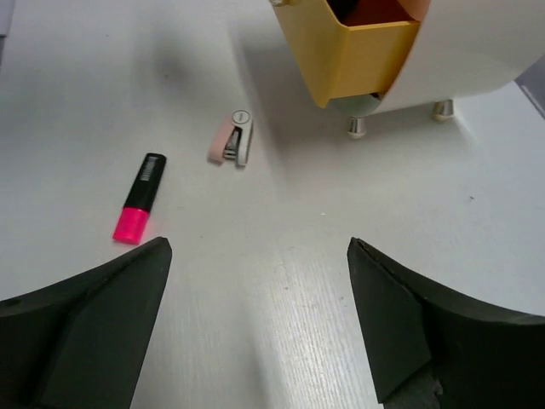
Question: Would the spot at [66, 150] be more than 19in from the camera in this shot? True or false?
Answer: False.

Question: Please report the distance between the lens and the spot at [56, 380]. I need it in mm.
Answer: Approximately 73mm.

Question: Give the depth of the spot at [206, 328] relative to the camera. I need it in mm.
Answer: Approximately 300mm.

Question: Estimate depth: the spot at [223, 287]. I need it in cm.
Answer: Approximately 31.8cm.

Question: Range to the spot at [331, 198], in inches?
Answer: Approximately 14.6in.

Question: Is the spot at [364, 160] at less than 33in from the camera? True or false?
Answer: True.

